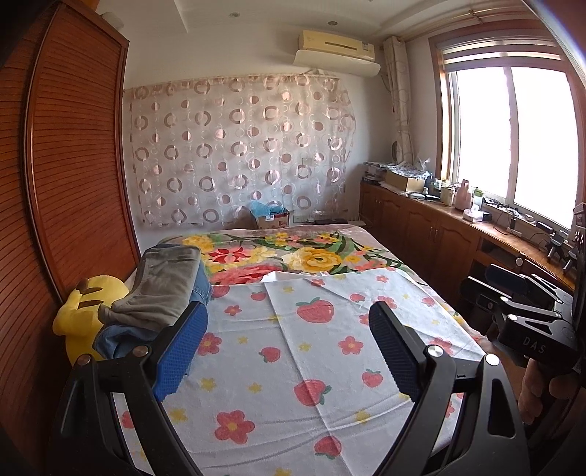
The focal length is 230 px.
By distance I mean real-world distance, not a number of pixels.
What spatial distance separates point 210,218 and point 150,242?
694 millimetres

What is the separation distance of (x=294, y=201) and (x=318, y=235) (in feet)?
2.590

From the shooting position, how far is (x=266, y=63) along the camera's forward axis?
5.176 feet

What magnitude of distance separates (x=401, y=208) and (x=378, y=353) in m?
1.661

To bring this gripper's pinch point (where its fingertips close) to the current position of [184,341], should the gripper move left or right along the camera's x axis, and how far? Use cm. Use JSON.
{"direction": "left", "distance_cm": 4.3}

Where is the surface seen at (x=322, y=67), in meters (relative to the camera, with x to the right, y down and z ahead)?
(0.329, -1.711, 1.642)

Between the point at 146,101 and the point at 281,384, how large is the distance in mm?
2333

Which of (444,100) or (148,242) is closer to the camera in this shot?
(444,100)

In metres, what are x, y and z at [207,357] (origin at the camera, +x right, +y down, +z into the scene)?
(-0.126, 0.173, 0.315)

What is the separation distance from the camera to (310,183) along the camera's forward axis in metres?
2.119

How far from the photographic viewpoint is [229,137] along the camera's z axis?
1.810 meters

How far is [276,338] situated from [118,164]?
1.185 metres

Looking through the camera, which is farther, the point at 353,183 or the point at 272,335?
the point at 353,183

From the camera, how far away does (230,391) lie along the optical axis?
0.260m

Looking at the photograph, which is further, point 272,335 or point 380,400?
point 272,335

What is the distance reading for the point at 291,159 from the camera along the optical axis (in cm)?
200.1

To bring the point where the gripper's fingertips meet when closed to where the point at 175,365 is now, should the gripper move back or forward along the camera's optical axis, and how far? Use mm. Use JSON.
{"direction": "back", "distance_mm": 57}

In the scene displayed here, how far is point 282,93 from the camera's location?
5.685 feet

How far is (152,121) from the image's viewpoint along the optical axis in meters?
1.562

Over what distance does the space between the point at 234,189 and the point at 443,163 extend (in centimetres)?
188.4

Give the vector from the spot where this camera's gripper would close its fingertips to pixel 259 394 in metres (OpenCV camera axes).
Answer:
(-0.038, 0.162, 0.128)

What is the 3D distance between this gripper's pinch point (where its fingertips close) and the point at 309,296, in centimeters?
34.6

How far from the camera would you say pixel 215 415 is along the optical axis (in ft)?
0.738

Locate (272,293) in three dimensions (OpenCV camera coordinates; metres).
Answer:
(-0.031, 0.098, 0.475)

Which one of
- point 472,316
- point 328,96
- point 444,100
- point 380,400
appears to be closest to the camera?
point 380,400

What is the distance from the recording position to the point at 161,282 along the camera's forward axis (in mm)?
338

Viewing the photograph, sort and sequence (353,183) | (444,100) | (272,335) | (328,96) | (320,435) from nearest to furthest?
1. (320,435)
2. (272,335)
3. (444,100)
4. (328,96)
5. (353,183)
